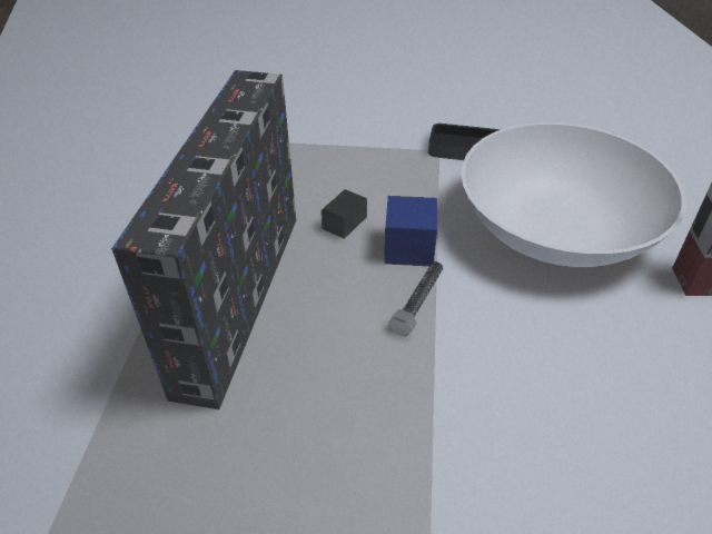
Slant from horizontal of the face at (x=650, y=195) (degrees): 54
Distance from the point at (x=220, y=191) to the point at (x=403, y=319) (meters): 0.151
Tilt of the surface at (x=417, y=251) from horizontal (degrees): 90
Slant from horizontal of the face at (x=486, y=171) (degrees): 53
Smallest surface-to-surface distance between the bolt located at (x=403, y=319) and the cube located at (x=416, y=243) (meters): 0.005
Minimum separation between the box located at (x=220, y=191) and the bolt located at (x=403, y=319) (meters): 0.092
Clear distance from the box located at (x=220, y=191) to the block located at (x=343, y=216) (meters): 0.023
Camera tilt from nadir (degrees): 46
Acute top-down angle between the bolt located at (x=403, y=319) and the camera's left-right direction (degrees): 63
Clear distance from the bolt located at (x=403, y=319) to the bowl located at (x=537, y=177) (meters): 0.043
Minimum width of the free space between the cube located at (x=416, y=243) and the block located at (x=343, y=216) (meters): 0.023
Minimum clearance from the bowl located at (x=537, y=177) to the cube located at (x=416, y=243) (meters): 0.021
